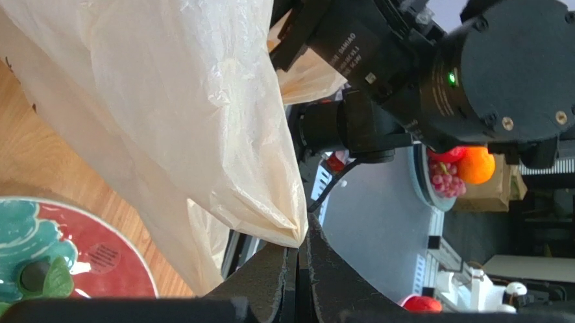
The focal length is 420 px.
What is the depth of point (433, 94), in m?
0.198
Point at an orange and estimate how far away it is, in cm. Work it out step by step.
Pixel: (477, 163)
Edges: (463, 157), (492, 176)
Size in pixels = sqrt((492 - 463)^2 + (176 - 157)^2) = 35 px
True size: about 6.8 cm
Depth = focal length * true size / size in pixels = 420 * 6.8 / 35 = 81.6 cm
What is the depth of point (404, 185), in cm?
80.1
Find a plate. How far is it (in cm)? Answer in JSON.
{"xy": [36, 228], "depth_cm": 27.5}
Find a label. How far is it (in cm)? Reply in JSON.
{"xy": [102, 257], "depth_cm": 31.1}
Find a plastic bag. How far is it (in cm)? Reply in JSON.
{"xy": [122, 15], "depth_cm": 11.3}
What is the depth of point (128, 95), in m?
0.119
